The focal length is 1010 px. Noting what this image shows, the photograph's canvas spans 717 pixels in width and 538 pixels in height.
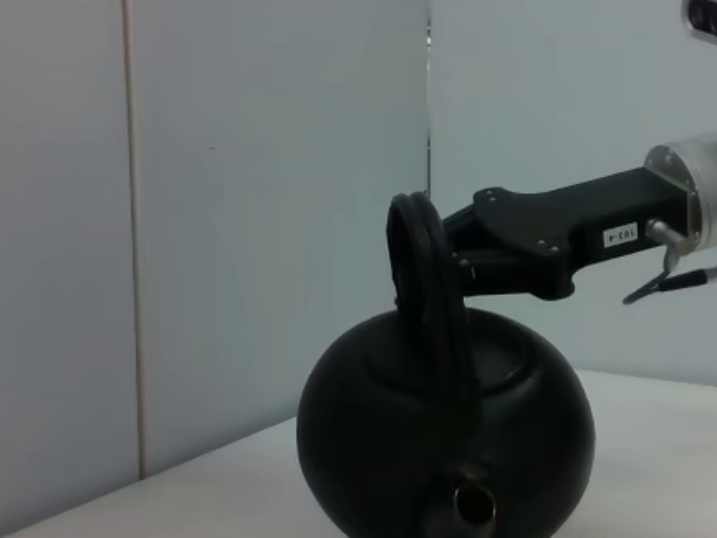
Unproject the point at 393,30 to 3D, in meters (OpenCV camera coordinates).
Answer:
(0.030, -0.208, 0.874)

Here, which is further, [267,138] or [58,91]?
[267,138]

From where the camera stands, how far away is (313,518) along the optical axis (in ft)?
1.880

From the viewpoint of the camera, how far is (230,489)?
62.2 centimetres

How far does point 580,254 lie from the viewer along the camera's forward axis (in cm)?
46.5

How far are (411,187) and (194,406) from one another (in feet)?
1.100

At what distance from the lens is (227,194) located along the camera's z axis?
69.5 centimetres

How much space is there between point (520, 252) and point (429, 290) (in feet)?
0.211

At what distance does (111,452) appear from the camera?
0.619 meters

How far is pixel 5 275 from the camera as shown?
1.775 feet

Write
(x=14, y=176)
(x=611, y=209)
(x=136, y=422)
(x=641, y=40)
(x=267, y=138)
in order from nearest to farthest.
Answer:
(x=611, y=209)
(x=14, y=176)
(x=136, y=422)
(x=267, y=138)
(x=641, y=40)

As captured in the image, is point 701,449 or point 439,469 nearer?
point 439,469

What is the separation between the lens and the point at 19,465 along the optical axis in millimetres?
559

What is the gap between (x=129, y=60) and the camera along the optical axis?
60.5cm

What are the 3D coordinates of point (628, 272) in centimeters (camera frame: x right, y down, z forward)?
(23.3, 0.3, 88.1)

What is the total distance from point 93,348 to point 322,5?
0.335m

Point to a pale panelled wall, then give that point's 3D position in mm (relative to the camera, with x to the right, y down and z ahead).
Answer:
[260,93], at (-70, -126, 720)

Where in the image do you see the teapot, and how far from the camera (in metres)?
(444, 441), 0.391 metres

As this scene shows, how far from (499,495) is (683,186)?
18.0cm
